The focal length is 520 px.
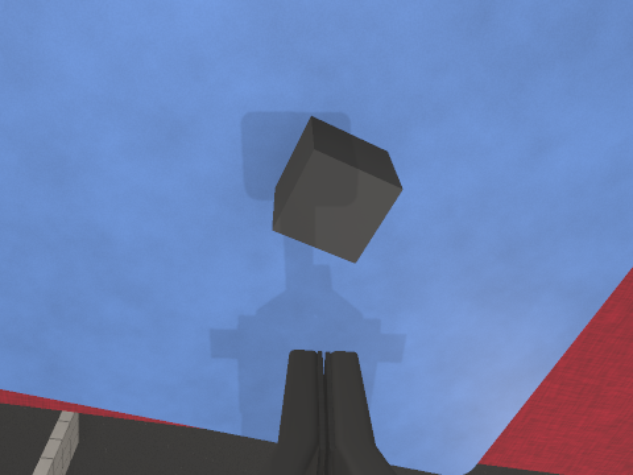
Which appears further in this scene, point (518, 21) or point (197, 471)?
point (197, 471)

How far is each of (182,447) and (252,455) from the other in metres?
0.23

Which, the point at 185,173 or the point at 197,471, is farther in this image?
the point at 197,471

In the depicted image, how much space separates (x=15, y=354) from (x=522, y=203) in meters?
0.32

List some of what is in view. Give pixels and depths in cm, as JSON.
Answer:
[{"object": "cube", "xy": [334, 191], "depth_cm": 22.7}]

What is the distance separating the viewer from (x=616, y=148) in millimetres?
268

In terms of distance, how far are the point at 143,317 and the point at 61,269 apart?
2.12 inches

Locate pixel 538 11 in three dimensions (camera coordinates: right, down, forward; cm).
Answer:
(9.8, -10.0, 23.2)

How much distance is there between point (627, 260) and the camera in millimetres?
305

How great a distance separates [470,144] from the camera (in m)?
0.26

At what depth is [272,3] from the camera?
226mm

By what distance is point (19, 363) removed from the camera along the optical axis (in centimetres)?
33.0

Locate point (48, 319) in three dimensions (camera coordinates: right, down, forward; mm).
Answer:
(-162, 50, 313)

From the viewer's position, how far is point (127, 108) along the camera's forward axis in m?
0.25

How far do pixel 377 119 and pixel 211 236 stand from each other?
109 millimetres

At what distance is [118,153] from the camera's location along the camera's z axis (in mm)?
259

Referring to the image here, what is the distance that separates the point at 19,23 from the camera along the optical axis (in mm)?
226

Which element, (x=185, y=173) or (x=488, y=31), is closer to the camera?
(x=488, y=31)
